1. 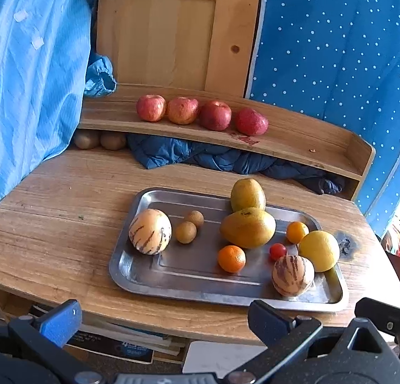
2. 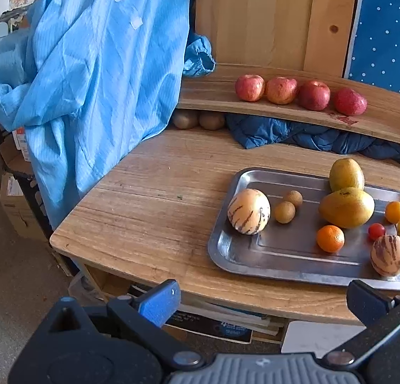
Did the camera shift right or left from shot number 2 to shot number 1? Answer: Right.
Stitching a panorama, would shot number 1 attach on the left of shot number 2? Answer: No.
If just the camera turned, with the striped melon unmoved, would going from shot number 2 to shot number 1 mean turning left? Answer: No.
